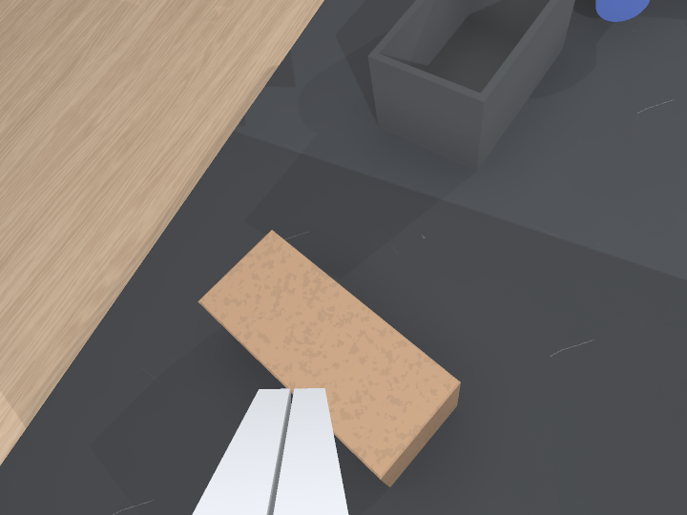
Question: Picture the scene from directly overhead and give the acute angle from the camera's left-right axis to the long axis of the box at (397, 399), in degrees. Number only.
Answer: 43

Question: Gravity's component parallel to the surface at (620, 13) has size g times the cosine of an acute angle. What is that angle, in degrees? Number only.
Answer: 0

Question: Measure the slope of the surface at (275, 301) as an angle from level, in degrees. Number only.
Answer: 0

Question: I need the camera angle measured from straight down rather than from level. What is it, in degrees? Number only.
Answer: 28

